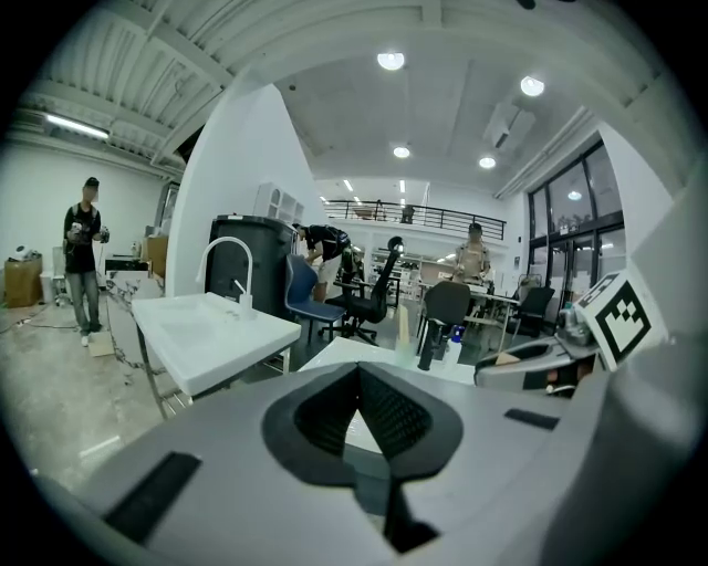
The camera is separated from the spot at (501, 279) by 484.6 cm.
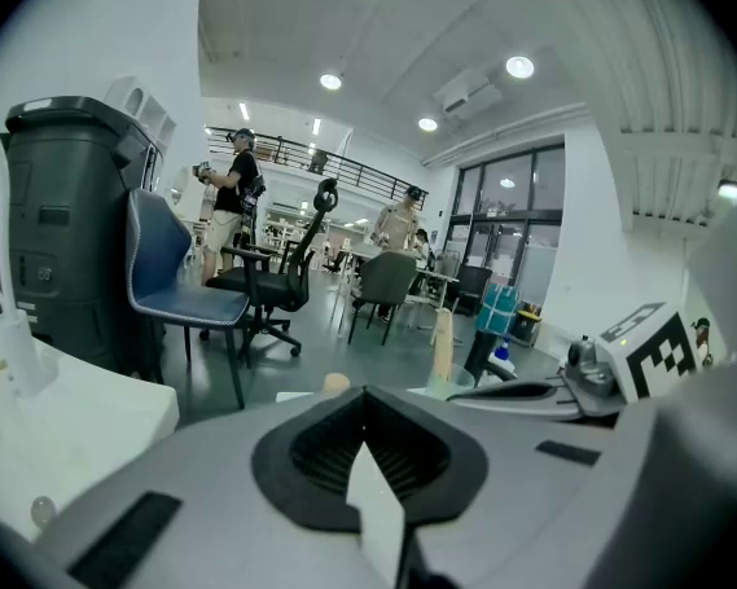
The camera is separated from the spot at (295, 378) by 97.2 cm.
